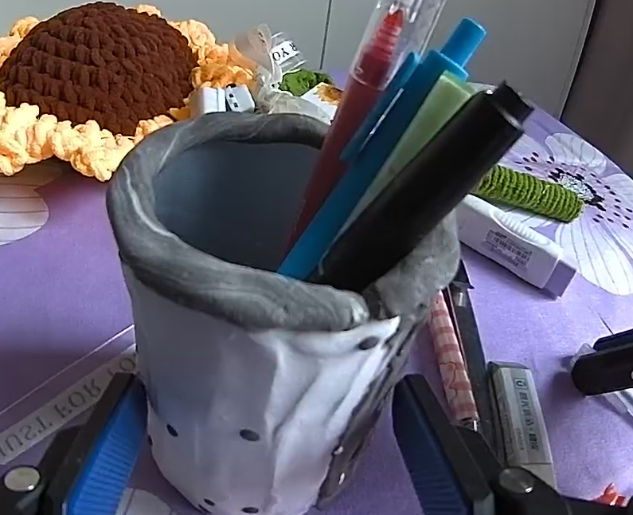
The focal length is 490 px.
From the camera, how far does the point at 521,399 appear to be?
17.2 cm

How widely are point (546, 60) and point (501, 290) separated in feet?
2.445

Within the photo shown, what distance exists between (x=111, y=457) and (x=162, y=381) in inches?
0.79

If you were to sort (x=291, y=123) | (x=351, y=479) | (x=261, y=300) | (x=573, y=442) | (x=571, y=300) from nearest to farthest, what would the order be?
(x=261, y=300), (x=291, y=123), (x=351, y=479), (x=573, y=442), (x=571, y=300)

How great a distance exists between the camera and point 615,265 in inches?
10.87

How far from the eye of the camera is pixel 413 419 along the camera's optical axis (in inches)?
4.04

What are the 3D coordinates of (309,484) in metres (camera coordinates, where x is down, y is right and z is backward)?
(0.058, -0.001, -0.115)

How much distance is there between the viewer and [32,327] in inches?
6.74

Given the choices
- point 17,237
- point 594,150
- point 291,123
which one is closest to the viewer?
point 291,123

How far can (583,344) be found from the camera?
0.210m

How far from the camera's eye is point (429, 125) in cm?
9.3

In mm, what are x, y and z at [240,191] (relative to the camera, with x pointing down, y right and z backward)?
(-17, -19, -122)

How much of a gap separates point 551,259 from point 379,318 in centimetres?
19.3

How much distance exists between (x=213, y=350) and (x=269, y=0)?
61.3cm

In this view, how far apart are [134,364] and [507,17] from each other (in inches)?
31.26

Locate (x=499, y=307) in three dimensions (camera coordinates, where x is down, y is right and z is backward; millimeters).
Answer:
(24, 90, -227)

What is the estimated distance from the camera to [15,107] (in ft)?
0.726

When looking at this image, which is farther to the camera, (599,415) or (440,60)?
(599,415)

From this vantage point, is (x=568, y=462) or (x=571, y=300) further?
(x=571, y=300)

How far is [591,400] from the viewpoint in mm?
187

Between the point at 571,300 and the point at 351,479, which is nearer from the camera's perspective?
the point at 351,479

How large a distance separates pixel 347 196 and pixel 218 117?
0.036 metres

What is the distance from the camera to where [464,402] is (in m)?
0.171
